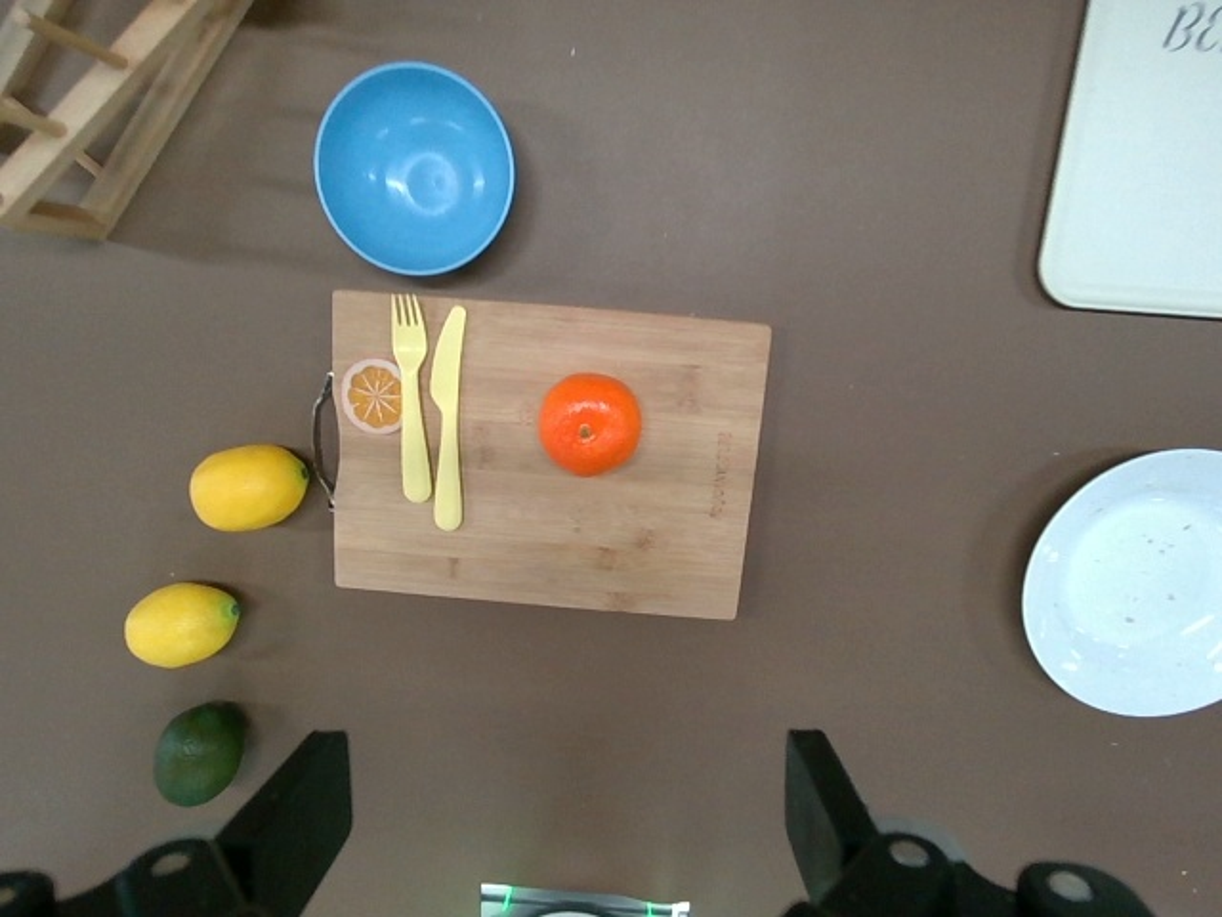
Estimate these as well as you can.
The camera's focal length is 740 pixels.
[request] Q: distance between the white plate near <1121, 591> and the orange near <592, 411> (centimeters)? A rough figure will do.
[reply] around 46 cm
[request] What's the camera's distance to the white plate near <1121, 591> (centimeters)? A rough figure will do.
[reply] around 60 cm
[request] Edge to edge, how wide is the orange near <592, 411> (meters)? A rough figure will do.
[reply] around 0.07 m
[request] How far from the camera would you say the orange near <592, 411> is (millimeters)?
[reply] around 513 mm
